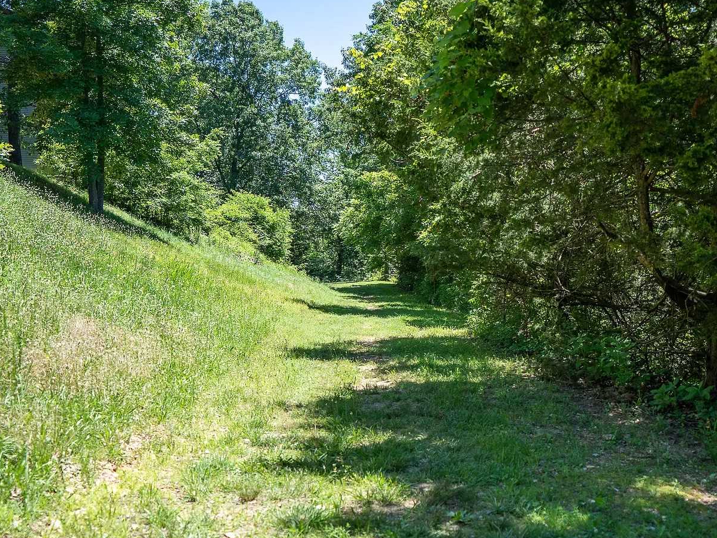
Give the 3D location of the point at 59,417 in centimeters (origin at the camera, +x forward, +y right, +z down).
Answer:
(459, -243, 121)

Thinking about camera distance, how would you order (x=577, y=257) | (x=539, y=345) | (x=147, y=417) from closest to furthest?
(x=147, y=417) → (x=577, y=257) → (x=539, y=345)

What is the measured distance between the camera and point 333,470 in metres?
4.61

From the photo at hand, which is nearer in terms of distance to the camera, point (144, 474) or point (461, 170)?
point (144, 474)

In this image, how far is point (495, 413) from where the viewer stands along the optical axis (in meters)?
6.33

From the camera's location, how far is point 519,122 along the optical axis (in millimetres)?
6847

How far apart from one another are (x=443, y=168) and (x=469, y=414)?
5.08 m

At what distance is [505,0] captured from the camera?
21.1ft

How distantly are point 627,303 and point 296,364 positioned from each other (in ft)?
17.1

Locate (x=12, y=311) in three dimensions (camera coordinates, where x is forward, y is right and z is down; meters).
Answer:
(5.91, -3.59, 0.44)

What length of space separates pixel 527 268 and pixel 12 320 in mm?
7412

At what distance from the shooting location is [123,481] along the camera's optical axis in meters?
4.28

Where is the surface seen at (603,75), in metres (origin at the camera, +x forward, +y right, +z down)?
(5.45, 2.52, -1.99)

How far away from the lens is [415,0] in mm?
13087

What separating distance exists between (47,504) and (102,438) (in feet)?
3.41

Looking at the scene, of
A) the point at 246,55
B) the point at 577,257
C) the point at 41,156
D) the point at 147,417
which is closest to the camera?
the point at 147,417

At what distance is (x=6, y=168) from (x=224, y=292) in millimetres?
8829

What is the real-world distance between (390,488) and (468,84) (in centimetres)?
388

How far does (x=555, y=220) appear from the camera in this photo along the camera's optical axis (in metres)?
7.45

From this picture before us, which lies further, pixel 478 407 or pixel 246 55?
pixel 246 55

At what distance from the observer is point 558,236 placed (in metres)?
7.77

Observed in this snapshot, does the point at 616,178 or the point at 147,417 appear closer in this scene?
the point at 147,417

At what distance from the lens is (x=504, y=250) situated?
892 centimetres
